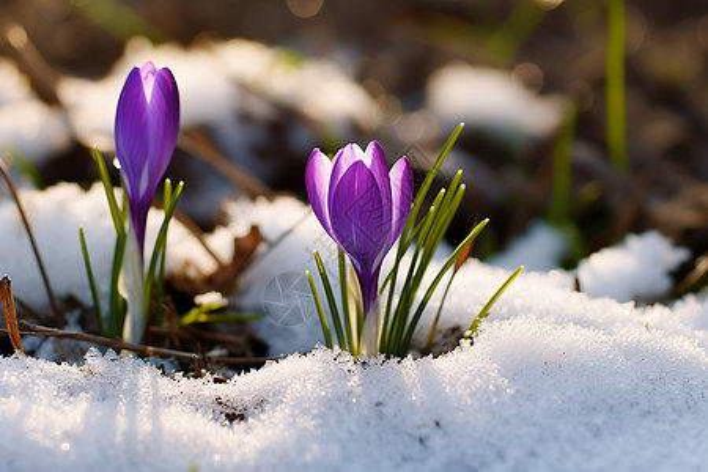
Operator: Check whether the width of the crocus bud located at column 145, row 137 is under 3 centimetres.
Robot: yep
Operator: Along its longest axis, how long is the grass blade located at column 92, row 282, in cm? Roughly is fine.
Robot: approx. 3 centimetres
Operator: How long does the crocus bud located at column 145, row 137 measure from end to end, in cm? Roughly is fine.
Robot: approx. 5 centimetres
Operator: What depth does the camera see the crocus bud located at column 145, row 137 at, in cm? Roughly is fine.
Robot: approx. 28 centimetres
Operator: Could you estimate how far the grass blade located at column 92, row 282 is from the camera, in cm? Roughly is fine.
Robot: approx. 29 centimetres
